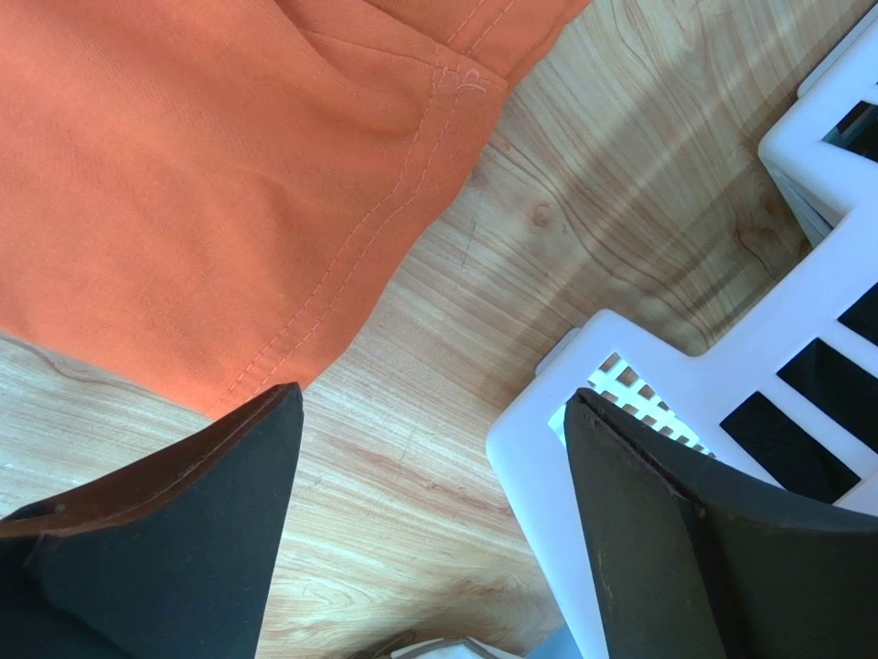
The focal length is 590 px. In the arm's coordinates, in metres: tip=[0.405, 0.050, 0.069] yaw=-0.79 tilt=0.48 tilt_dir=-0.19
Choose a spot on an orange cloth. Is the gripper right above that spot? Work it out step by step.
Orange cloth: pixel (162, 172)
Going straight down, the gripper lands at: (377, 310)
Gap right in the image ≈ -0.049 m
Gap up in the image ≈ 0.050 m
Image right, in the arm's axes = (cos(yaw), sin(yaw)) = (cos(-0.79), sin(-0.79)) = (0.704, -0.710)
Image up, in the arm's axes = (-sin(yaw), cos(yaw)) = (0.710, 0.704)
Move = gap right × image right + gap up × image up = -0.049 × (0.704, -0.710) + 0.050 × (0.710, 0.704) = (0.001, 0.070) m
Target = tip + move = (0.405, 0.050) + (0.001, 0.070) = (0.406, 0.120) m
Length of the move = √(0.001² + 0.070²) = 0.070 m
Lined up (within 0.02 m)? 0.070 ≥ 0.02, so no
